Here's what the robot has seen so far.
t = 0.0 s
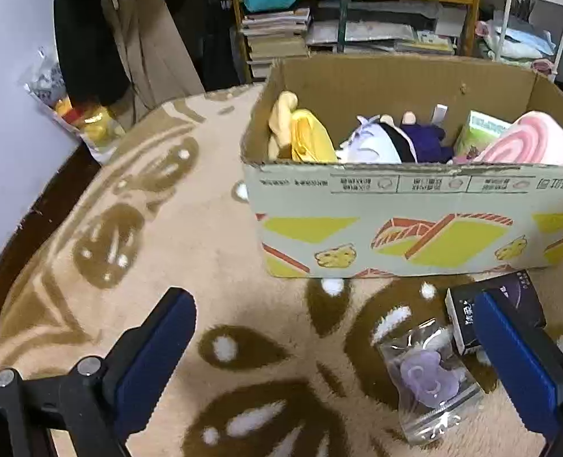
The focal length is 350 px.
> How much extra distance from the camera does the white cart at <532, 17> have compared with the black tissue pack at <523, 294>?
20.8 in.
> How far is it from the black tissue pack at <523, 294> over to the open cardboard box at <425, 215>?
3.8 in.
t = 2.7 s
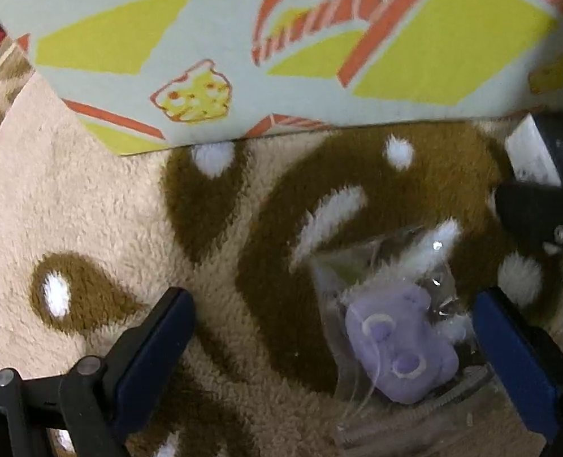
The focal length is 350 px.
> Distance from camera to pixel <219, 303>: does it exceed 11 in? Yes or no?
No.
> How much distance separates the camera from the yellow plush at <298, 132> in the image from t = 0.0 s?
8.5 in.
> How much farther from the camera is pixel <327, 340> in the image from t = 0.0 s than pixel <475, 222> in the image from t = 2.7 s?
4.7 in.
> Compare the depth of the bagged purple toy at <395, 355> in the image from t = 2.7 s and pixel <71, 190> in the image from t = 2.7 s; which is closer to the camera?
The bagged purple toy at <395, 355> in the image from t = 2.7 s.
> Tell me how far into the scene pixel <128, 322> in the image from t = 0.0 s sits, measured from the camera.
10.2 in.
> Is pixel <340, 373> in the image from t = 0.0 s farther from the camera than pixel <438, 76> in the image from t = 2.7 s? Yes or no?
Yes.
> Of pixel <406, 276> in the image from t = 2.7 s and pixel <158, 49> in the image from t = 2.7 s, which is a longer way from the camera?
Pixel <406, 276> in the image from t = 2.7 s.
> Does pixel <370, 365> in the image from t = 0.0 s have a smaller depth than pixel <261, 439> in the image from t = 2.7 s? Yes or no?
No.
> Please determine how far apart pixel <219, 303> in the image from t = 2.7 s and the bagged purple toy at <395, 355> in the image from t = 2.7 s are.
2.4 in.
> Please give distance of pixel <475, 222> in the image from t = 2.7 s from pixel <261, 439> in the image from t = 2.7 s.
4.2 in.
